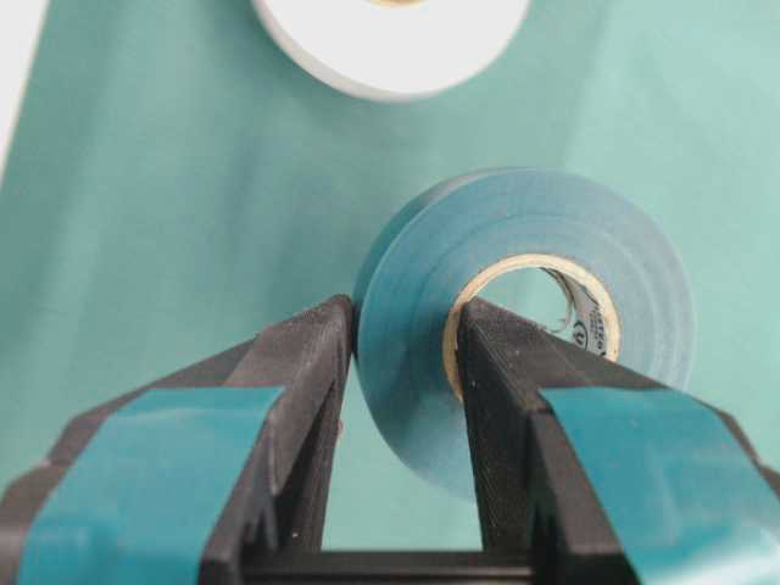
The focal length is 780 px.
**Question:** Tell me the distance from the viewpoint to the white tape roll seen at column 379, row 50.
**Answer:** 20.4 centimeters

